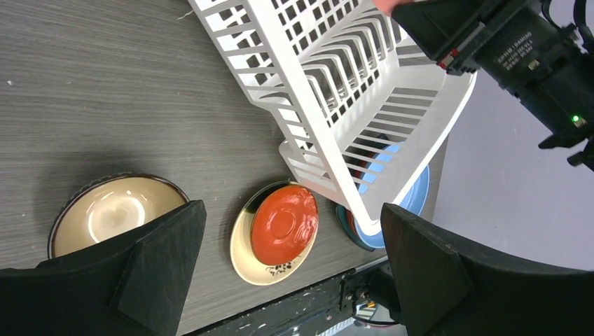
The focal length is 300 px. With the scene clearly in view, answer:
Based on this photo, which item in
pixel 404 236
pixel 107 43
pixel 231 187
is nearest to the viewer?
pixel 404 236

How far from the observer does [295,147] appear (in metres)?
0.348

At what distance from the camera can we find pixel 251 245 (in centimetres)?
39.1

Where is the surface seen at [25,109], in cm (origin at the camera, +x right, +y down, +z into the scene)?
(-21.7, -4.8, 23.9)

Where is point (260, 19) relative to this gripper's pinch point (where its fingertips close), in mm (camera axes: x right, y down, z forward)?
(-21, -117, 51)

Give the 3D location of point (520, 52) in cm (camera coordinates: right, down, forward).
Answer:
(19.1, -10.0, 25.6)

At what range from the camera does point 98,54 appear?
26.3cm

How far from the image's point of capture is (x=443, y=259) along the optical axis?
86 mm

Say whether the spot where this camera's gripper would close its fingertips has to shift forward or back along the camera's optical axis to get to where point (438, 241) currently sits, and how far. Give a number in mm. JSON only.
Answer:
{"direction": "back", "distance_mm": 57}

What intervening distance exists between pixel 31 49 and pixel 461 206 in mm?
854

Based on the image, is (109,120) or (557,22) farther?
(557,22)

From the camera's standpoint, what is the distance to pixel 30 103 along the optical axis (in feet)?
0.789

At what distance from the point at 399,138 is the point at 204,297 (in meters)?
0.344

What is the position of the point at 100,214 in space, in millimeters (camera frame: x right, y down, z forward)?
(-183, 42, 279)

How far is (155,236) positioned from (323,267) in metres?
0.471

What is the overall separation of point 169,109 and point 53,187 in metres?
0.122

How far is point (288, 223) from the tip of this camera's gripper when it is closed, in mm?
288

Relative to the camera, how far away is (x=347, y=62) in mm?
427

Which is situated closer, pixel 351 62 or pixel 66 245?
pixel 66 245

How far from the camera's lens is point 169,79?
0.305 metres

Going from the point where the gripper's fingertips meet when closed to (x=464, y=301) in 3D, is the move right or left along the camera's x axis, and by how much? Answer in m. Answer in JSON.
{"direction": "right", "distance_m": 0.045}

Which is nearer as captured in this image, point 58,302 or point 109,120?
point 58,302

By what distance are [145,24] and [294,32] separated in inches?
6.82

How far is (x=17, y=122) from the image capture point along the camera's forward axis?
9.38 inches

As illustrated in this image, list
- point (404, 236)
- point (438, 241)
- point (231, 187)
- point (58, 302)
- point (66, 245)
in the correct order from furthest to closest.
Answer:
1. point (231, 187)
2. point (66, 245)
3. point (404, 236)
4. point (438, 241)
5. point (58, 302)

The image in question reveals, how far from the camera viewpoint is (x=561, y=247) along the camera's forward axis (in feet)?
2.073

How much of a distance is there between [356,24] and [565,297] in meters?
0.443
